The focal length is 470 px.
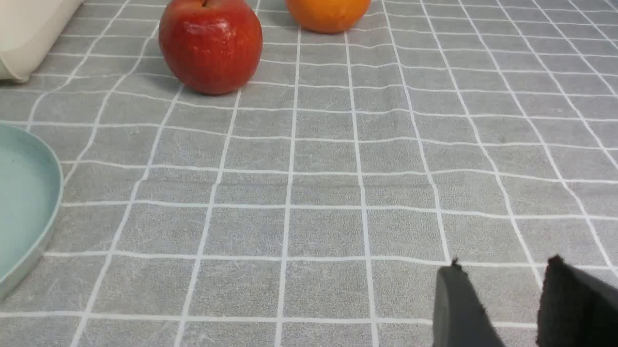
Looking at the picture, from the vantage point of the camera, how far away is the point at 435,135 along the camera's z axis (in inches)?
14.09

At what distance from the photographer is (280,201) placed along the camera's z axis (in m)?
0.297

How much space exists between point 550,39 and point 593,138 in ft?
0.587

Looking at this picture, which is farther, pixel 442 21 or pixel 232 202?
pixel 442 21

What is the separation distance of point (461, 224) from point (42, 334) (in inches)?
9.18

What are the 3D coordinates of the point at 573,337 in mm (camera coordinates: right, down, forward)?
(54, 33, 93)

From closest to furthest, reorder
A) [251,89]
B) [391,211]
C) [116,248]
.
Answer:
1. [116,248]
2. [391,211]
3. [251,89]

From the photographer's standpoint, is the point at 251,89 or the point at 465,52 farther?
the point at 465,52

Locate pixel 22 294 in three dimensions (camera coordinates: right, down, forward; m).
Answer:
(-0.147, 0.062, 0.243)

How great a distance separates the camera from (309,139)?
351mm

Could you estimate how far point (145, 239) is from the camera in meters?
0.272

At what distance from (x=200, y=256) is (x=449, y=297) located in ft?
0.633

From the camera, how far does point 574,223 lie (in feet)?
0.947

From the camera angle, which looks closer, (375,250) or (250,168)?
(375,250)

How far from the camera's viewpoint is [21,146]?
315mm

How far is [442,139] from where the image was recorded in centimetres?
35.5

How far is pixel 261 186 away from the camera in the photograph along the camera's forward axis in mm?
306

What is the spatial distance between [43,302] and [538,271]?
0.263 metres

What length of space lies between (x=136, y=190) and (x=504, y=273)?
227mm

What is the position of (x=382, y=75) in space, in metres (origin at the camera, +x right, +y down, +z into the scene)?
(0.067, -0.089, 0.426)

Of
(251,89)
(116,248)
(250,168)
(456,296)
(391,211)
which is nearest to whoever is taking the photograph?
(456,296)

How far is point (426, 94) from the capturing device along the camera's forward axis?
0.404 metres

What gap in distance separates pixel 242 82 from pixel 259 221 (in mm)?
147
